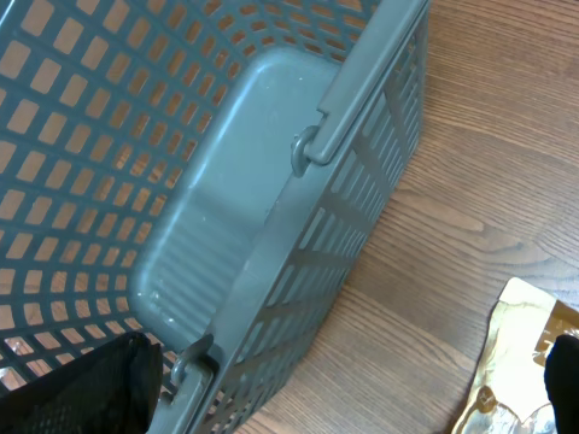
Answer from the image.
In which direction and by how much should the end effector translate sideways to align with the gray plastic basket at (187, 139)?
A. left 0.18 meters
B. right 0.18 meters
Answer: A
distance camera the gray plastic basket at (187, 139)
A. 0.69 meters
B. 0.44 meters
Answer: B
